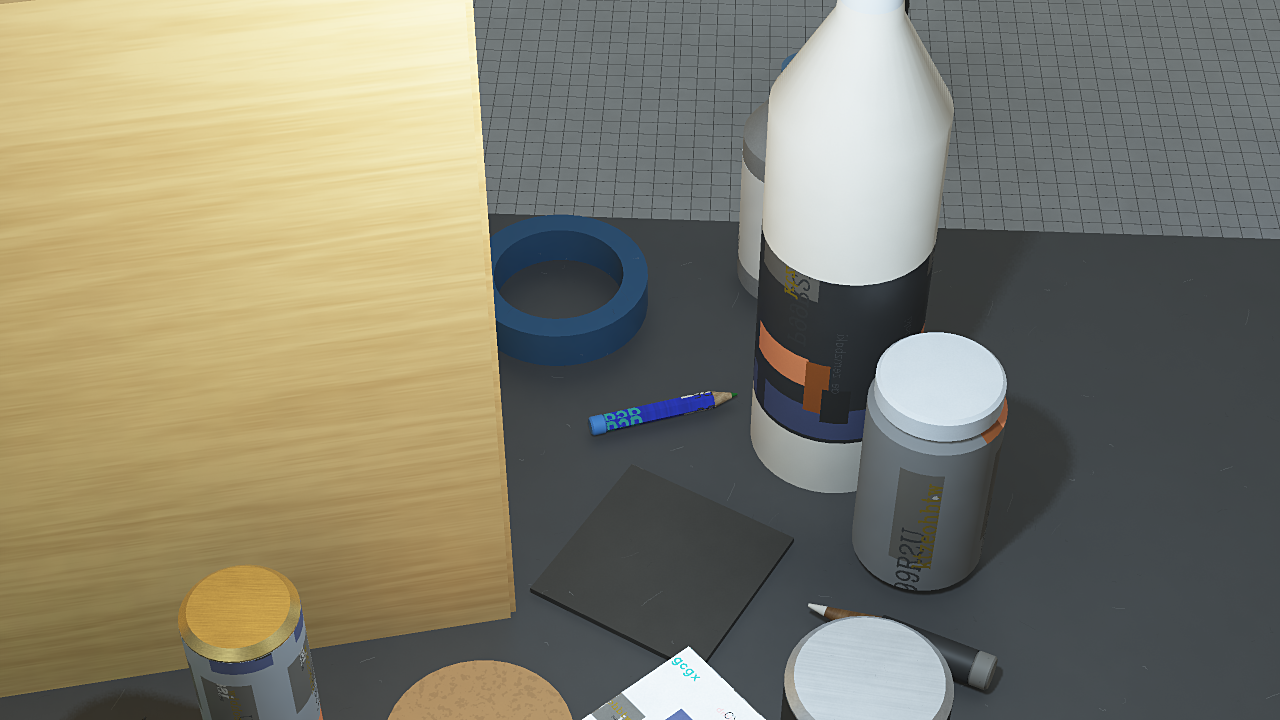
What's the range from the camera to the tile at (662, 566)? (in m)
1.069
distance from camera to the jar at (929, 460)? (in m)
0.984
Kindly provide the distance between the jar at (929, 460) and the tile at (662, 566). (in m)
0.164
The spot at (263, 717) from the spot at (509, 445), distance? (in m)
0.273
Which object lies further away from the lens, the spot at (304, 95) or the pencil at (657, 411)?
pencil at (657, 411)
